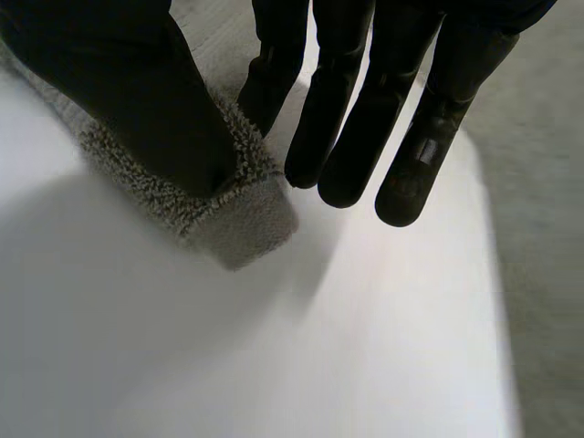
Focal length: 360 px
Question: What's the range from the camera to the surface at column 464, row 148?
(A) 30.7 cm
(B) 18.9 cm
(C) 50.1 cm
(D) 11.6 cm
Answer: C

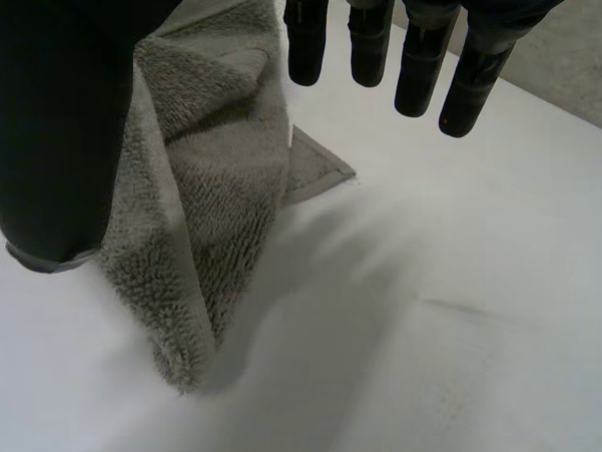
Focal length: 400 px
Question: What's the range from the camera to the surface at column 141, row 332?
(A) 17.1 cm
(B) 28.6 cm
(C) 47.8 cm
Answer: A

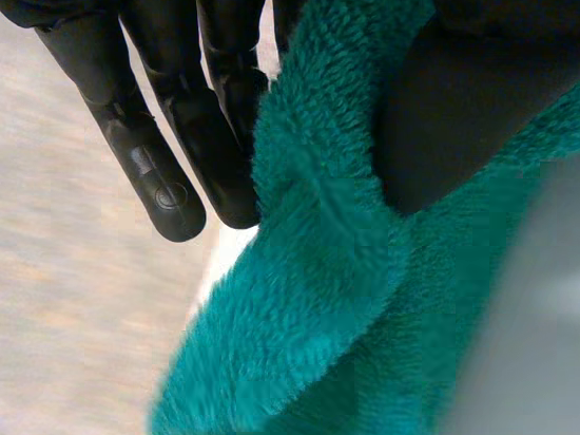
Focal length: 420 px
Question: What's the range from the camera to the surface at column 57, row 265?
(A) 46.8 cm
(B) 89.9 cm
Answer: A

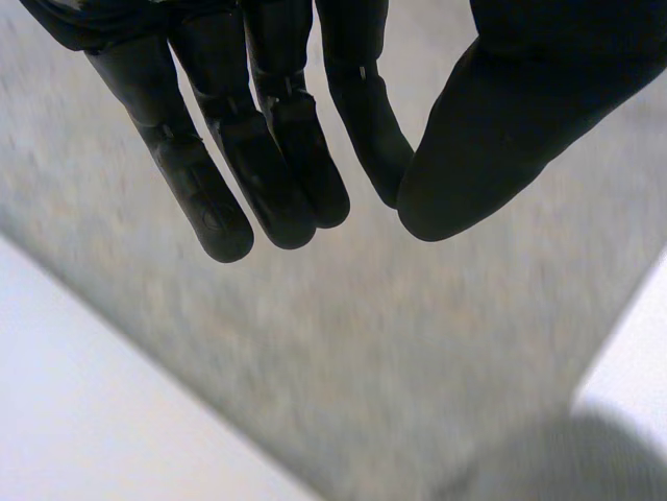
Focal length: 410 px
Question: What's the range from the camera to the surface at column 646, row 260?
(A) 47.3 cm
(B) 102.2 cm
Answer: A

